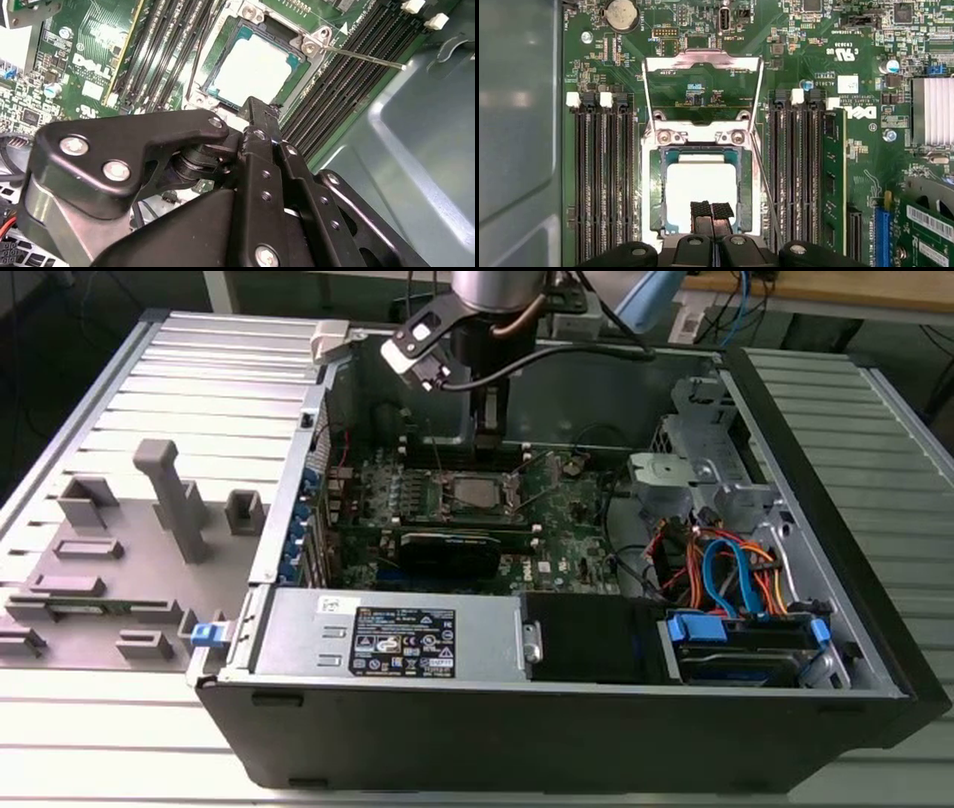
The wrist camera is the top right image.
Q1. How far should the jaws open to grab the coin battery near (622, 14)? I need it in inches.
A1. I'd estimate 0.9 in.

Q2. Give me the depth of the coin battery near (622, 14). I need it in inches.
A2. Approximately 8.6 in.

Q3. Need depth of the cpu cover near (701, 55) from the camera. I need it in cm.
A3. Around 21.9 cm.

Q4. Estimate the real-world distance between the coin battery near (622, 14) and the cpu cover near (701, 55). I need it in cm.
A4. That's roughly 5.7 cm.

